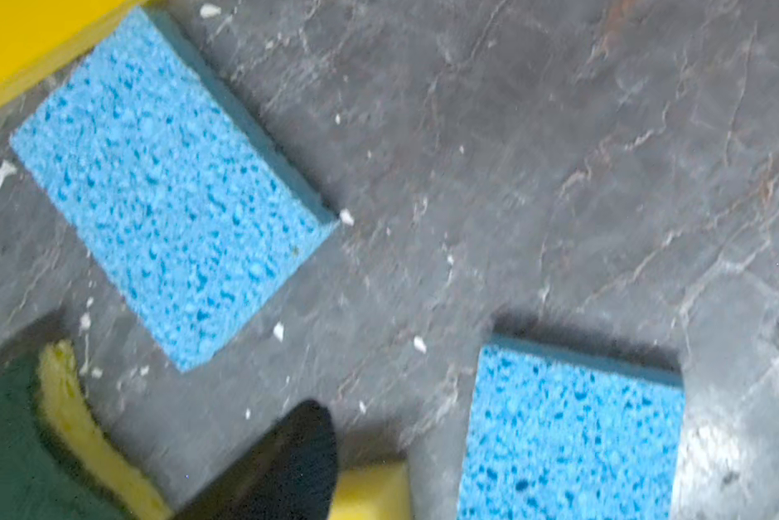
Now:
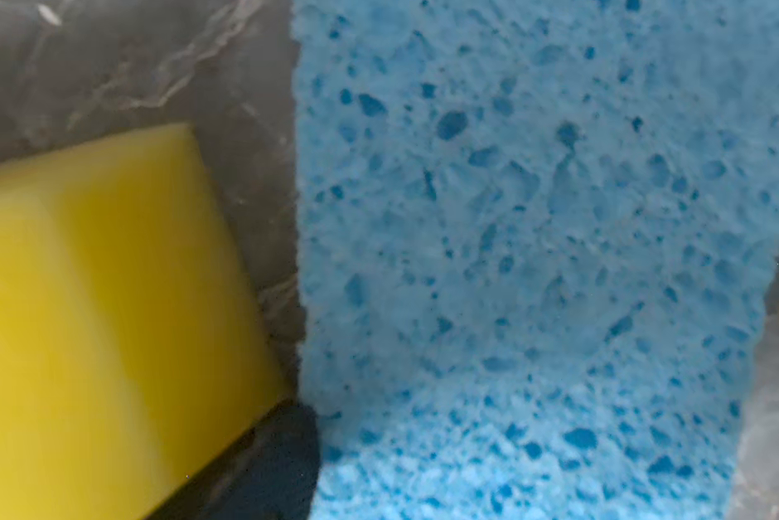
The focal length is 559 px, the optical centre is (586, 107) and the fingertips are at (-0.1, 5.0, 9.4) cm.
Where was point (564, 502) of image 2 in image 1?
out of view
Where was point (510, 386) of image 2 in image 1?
out of view
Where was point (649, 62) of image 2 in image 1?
[603, 467]
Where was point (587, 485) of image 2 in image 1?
out of view
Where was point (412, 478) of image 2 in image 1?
out of view
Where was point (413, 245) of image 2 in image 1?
out of view
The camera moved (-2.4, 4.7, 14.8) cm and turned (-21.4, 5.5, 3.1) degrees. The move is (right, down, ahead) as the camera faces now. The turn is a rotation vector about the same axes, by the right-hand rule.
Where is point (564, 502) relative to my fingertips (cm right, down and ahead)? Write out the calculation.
In image 1: out of view, so can't triangulate
Depth ≈ 9.5 cm
Right of the camera ≈ -0.4 cm
Down from the camera ≈ 6.3 cm
From the fingertips = (right, down, depth) − fingertips = (-0.4, 6.3, 9.5) − (-0.1, 5.0, 9.4) = (-0.3, 1.3, 0.1) cm
Would the fingertips close on that exact spot? maybe
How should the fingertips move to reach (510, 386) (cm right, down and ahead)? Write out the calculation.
In image 1: out of view, so can't triangulate
Depth ≈ 9.0 cm
Right of the camera ≈ -1.2 cm
Down from the camera ≈ 4.2 cm
From the fingertips = (right, down, depth) − fingertips = (-1.2, 4.2, 9.0) − (-0.1, 5.0, 9.4) = (-1.1, -0.8, -0.4) cm
Would the fingertips close on that exact spot? yes
